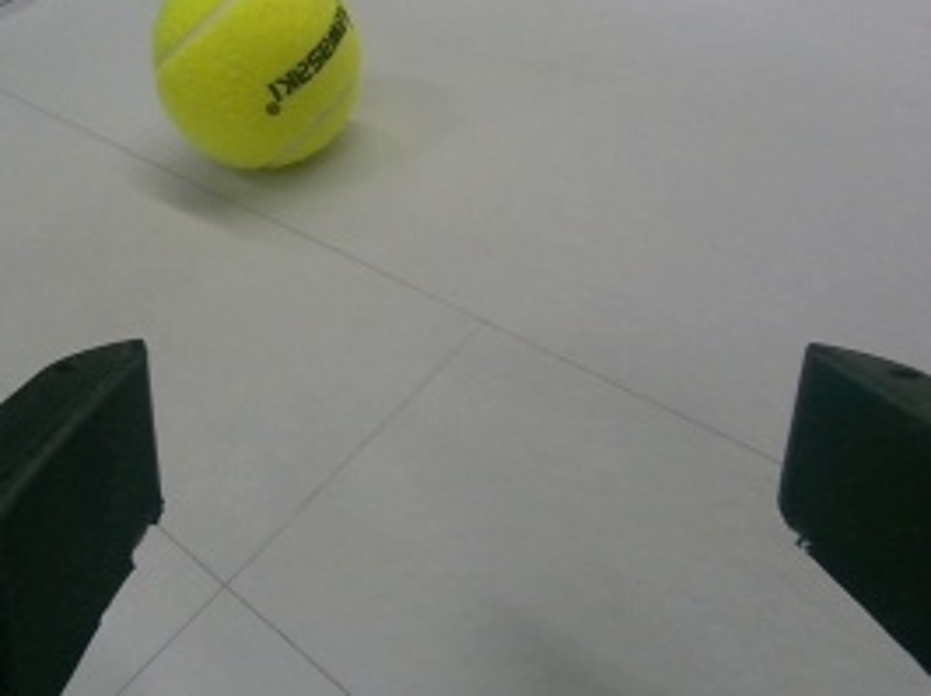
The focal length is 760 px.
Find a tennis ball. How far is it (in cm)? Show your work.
Position in the image: (257, 50)
Edge pixels: (155, 57), (358, 57)
Size in the image = 358 − 155 = 203 px
Actual size ≈ 6.1 cm
Depth = focal length × actual size ÷ size in the image = 760 × 6.1 ÷ 203 = 22.8 cm
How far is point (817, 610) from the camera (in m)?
0.14
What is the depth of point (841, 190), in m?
0.22
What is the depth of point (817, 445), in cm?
8.8
